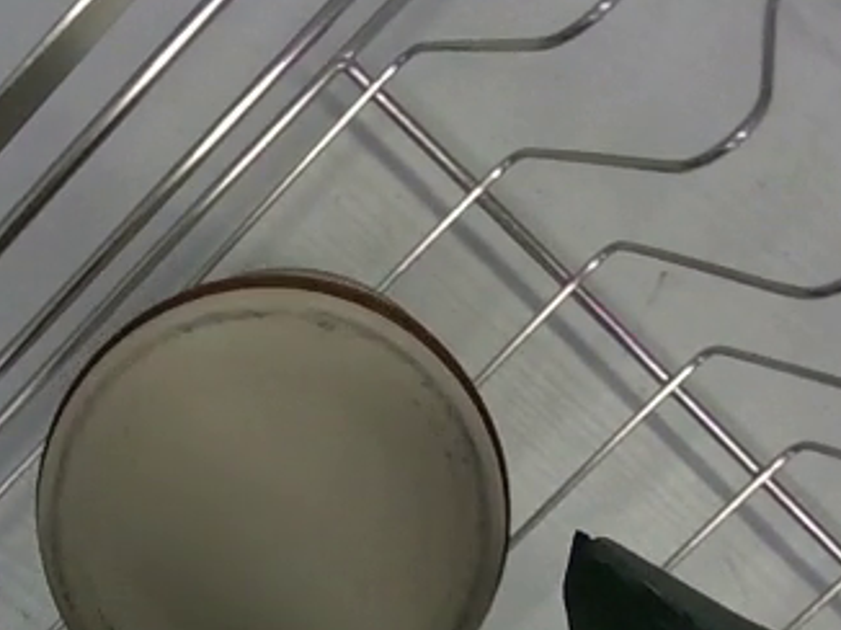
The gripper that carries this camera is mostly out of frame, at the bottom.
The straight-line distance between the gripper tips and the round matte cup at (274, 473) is 25 millimetres.
